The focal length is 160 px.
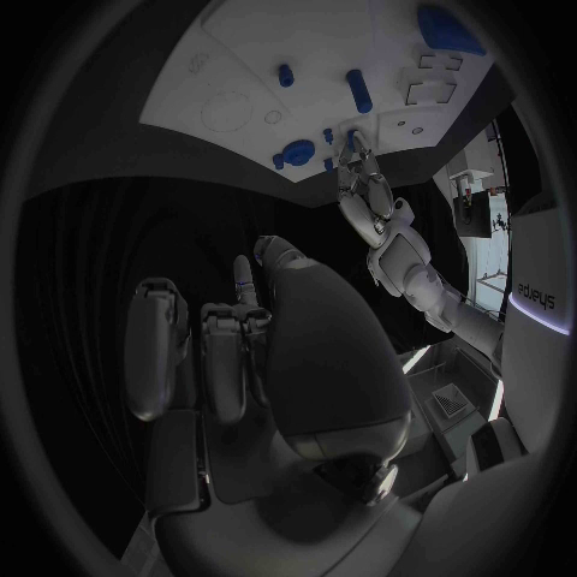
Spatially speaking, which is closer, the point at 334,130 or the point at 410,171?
the point at 334,130

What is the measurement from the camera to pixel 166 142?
0.147m

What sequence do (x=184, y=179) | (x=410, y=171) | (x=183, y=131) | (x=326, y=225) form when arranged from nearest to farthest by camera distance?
(x=183, y=131)
(x=184, y=179)
(x=410, y=171)
(x=326, y=225)

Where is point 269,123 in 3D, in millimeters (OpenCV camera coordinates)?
(-21, -186, 180)

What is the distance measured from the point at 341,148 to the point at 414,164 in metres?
0.288

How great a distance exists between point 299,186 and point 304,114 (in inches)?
12.57

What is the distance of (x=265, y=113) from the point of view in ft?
0.525

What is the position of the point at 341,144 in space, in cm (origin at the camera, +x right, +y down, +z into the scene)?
(11.2, -22.7, 25.9)

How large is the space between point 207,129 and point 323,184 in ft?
1.413

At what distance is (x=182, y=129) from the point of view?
13.6 cm

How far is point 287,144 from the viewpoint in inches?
9.53

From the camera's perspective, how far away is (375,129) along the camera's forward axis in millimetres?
203

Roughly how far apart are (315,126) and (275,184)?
232mm

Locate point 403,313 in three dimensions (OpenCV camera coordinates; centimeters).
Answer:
(88.5, 15.2, 100.8)

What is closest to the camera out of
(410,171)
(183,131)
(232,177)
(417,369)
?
(183,131)

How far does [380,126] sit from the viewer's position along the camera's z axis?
18.8 cm

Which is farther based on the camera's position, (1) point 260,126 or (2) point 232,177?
(2) point 232,177

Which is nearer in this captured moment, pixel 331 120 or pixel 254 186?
pixel 331 120

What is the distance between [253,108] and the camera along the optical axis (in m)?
0.147

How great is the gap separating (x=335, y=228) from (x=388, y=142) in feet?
2.252

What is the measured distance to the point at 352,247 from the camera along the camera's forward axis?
933mm

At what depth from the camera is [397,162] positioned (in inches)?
13.29

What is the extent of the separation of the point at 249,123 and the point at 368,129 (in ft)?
0.636
